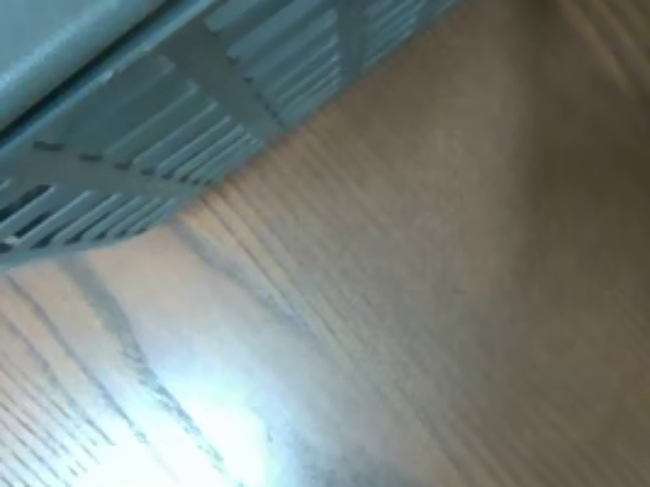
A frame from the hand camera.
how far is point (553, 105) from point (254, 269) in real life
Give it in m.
0.154 m.

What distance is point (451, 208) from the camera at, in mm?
355 mm.

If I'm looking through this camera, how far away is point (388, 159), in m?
0.358 m.

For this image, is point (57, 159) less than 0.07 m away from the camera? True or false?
False.

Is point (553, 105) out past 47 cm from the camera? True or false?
False.

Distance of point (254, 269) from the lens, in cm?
36.2 cm.

